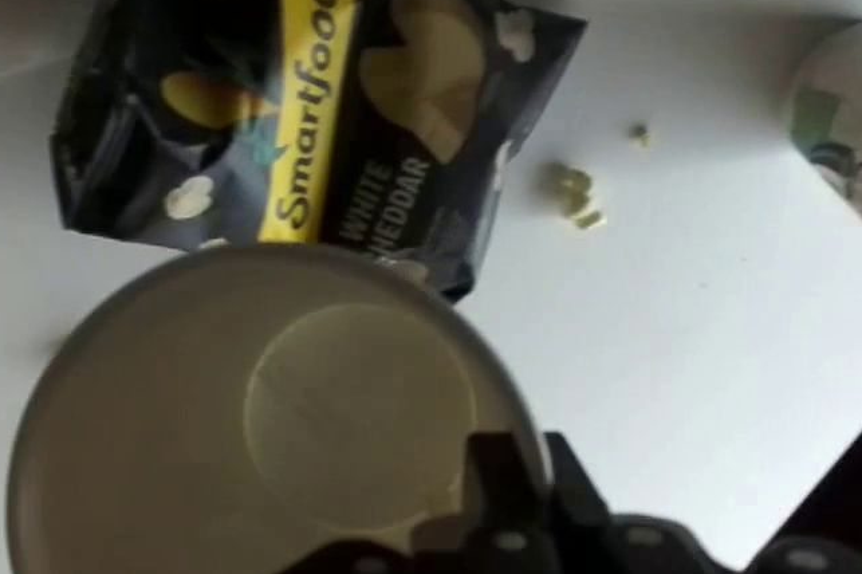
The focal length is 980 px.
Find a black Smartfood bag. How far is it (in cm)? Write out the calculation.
Location: (307, 94)
Edges: (86, 39), (503, 166)
Apparent size = √((503 - 86)² + (166 - 39)²) = 436 px
Actual size ≈ 15.3 cm
Depth = focal length · actual size / apparent size = 980 · 15.3 / 436 = 34.4 cm
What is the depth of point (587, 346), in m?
0.50
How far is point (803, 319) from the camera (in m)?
0.52
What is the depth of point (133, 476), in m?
0.19
